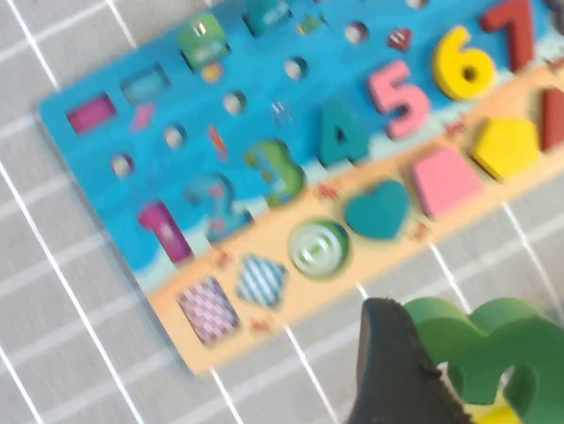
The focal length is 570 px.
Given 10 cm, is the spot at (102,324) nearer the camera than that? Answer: No.
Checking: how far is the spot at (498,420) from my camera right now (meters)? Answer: About 0.317 m.
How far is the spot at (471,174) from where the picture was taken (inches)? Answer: About 12.8 in.
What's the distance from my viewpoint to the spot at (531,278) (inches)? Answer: About 13.2 in.
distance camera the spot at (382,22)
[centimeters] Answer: About 32.9 cm.
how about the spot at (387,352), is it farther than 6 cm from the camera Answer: Yes.
